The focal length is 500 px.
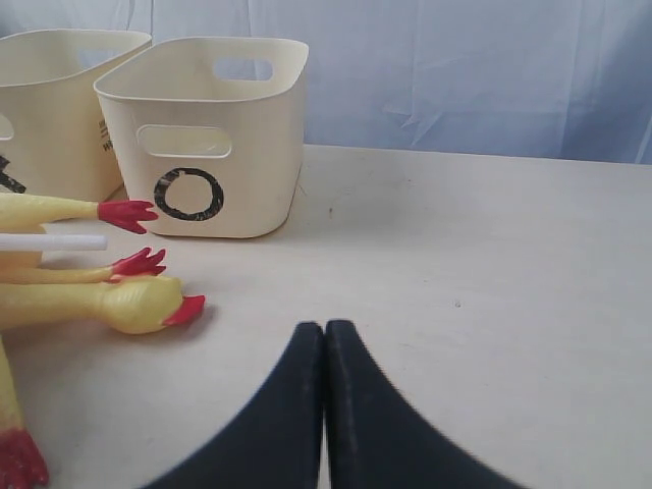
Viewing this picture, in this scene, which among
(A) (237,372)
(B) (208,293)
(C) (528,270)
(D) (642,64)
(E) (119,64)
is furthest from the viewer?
(D) (642,64)

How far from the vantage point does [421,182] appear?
60.0cm

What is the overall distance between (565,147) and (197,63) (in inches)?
21.43

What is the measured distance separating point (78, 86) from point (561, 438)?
48.7 centimetres

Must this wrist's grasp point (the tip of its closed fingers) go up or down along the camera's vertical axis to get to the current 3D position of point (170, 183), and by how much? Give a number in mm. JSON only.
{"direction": "up", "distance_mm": 67}

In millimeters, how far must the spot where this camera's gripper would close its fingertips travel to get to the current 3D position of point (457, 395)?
246

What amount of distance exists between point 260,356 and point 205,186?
0.166m

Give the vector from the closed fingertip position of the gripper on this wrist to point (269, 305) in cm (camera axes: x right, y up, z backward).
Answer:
(-4.5, -3.5, -29.1)

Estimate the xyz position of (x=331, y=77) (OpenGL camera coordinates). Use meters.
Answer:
(0.010, 0.221, -0.765)

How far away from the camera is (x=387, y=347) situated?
37.1cm

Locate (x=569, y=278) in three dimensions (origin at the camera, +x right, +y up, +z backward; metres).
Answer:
(0.214, -0.048, -0.442)

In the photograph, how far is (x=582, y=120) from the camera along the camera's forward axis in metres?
0.737

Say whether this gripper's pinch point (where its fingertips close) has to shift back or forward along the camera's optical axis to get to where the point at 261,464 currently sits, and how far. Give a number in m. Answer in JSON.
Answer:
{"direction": "back", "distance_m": 0.056}

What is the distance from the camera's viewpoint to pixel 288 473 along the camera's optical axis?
0.061 metres

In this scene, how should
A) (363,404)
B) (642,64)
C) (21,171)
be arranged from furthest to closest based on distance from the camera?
(642,64)
(21,171)
(363,404)

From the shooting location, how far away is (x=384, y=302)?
41.4 centimetres

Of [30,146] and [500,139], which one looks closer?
[30,146]

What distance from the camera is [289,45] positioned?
60.2 centimetres

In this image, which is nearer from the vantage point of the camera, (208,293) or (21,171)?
(208,293)

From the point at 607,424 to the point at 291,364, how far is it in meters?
0.305

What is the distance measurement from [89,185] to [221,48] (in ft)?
0.746

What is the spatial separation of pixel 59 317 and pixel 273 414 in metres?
0.329

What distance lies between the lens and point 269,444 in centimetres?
6.9

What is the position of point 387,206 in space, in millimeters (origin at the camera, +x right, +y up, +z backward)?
(69, 19, -550)

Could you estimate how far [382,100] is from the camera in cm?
76.7

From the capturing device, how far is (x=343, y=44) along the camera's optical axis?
0.736 meters

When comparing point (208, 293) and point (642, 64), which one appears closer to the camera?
point (208, 293)
